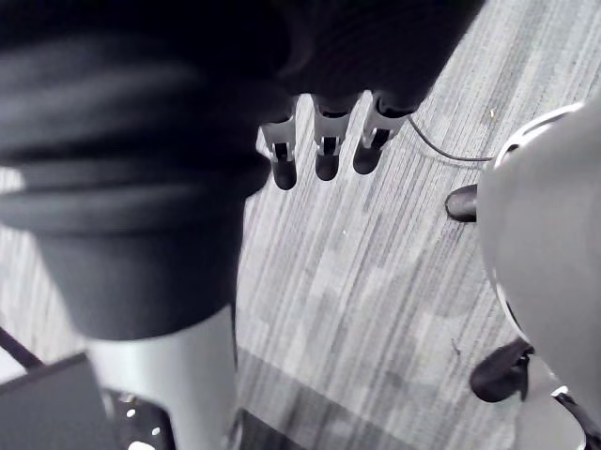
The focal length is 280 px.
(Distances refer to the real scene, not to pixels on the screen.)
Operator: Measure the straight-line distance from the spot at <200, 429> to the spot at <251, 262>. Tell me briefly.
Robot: My estimate is 69.1 cm.
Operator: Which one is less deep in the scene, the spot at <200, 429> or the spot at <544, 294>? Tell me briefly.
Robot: The spot at <200, 429>.
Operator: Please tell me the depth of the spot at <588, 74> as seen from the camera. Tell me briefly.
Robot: The camera is 53.3 cm from the spot at <588, 74>.
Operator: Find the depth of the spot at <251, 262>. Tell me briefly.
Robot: Roughly 76.2 cm from the viewpoint.
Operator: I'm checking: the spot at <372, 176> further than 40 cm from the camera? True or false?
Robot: true
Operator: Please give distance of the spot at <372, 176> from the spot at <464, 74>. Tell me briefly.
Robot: Best guess: 27.6 cm.
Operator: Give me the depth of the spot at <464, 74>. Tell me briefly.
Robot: About 59.8 cm from the camera.
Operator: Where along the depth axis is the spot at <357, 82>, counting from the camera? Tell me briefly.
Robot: Looks like 7.3 cm.
